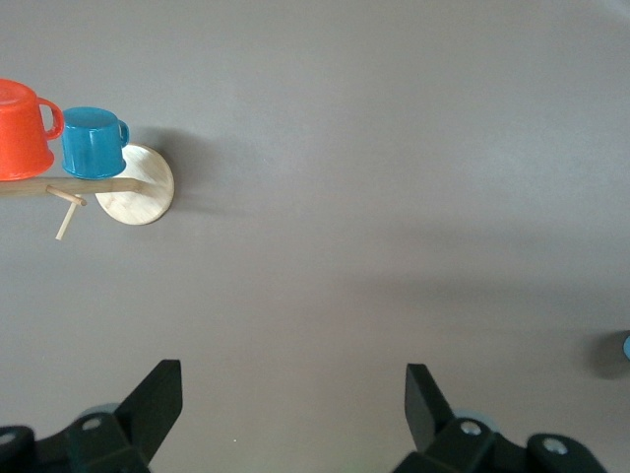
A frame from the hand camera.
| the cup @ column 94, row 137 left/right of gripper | left |
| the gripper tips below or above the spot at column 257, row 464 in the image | above |
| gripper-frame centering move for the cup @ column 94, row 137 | left: 26.4 centimetres and up: 16.2 centimetres |
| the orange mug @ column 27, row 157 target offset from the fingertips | left: 25.7 centimetres, up: 12.2 centimetres and forward: 19.4 centimetres |
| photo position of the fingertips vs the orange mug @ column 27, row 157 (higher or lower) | lower |
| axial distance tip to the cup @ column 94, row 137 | 31.6 centimetres |
